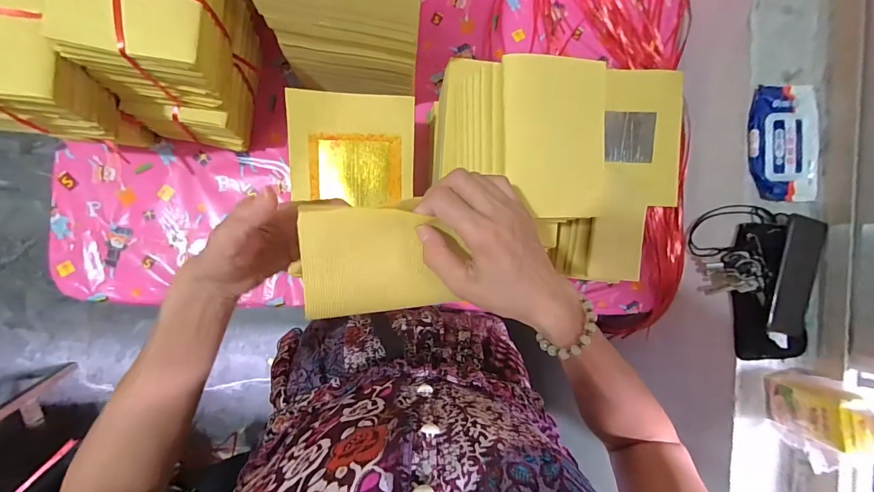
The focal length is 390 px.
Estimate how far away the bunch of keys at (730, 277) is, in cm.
60.8
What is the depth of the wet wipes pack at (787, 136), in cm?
58.3
